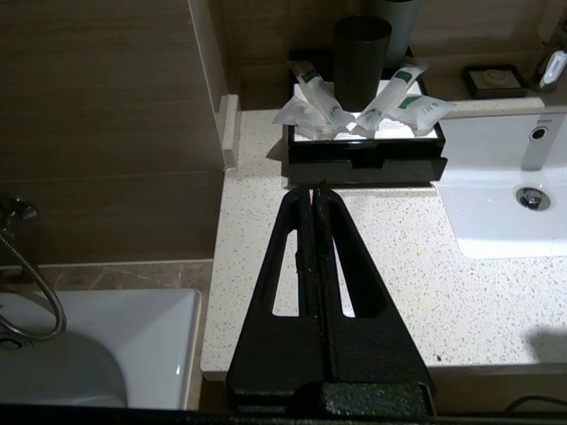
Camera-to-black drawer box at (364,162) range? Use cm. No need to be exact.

53 centimetres

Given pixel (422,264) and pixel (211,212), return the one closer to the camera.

pixel (422,264)

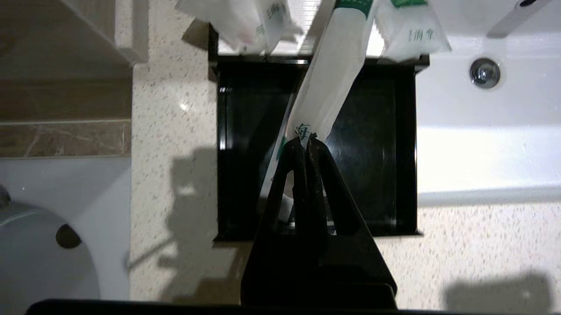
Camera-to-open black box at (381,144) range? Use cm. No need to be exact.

33 centimetres

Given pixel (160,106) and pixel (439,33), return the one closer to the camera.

pixel (439,33)

